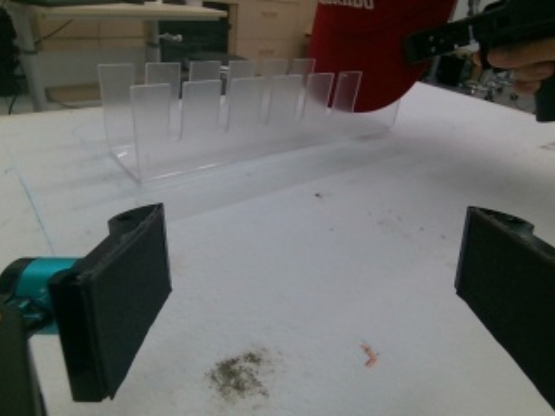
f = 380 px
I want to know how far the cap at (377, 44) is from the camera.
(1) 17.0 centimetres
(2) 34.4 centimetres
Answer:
(2)
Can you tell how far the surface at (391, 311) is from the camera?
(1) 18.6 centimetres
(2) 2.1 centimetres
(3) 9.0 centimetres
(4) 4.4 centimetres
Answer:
(1)
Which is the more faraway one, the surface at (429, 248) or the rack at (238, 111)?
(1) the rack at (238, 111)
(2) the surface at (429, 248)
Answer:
(1)
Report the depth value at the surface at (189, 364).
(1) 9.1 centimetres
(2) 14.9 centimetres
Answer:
(2)
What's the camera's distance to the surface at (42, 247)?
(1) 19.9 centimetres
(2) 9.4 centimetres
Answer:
(1)
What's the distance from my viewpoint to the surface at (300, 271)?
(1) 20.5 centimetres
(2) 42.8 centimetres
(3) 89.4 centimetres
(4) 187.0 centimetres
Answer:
(1)
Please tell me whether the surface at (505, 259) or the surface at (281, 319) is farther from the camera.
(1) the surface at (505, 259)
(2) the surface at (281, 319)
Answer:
(2)
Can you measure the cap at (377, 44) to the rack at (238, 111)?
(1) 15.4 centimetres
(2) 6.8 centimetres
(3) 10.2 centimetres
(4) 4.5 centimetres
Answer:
(1)
